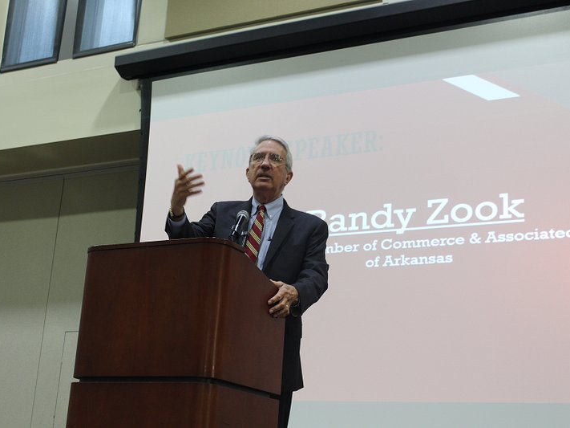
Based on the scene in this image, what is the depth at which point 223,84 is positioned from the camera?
14.2ft

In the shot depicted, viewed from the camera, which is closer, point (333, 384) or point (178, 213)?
point (178, 213)

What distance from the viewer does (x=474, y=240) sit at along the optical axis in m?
3.38

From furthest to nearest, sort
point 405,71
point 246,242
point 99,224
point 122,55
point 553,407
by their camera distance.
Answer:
point 99,224 > point 122,55 > point 405,71 > point 553,407 > point 246,242

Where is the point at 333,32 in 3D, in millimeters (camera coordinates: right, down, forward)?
(262, -969, 4066)

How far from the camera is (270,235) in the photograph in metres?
2.59

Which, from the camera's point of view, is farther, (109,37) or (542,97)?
(109,37)

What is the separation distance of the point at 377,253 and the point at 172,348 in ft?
6.42

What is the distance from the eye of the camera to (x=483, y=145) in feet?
11.6

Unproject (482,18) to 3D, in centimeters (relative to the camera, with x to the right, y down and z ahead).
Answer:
(98, -97, 377)

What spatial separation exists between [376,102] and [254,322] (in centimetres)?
222

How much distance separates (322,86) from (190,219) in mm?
1000

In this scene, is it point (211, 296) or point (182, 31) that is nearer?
point (211, 296)

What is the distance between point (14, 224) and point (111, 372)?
14.3 feet

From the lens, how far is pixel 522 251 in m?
3.28

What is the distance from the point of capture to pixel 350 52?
405cm

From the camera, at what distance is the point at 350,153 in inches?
151

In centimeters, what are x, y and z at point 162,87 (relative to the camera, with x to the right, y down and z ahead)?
(-73, -75, 452)

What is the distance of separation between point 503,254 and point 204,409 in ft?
6.67

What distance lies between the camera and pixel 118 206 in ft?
17.9

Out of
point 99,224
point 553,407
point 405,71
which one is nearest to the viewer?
point 553,407

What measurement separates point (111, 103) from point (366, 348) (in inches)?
96.4

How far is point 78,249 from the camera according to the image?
548cm
